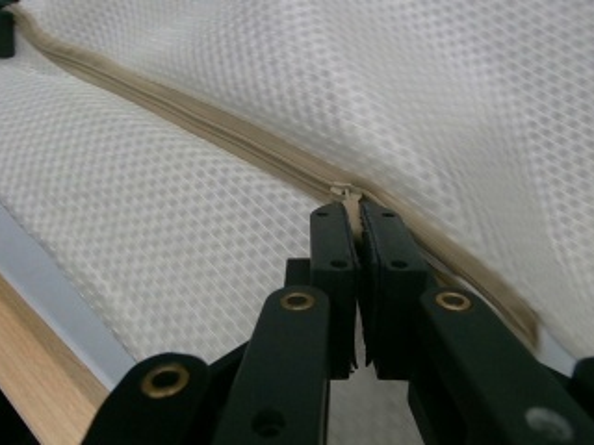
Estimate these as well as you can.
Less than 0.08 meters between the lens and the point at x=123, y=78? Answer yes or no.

no

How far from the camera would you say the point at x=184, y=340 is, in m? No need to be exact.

0.10 meters

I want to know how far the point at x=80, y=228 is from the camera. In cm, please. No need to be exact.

13 centimeters

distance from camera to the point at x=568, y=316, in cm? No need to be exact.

10 centimeters

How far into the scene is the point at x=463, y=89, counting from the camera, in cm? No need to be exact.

12 centimeters

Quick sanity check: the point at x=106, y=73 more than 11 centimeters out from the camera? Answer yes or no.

yes

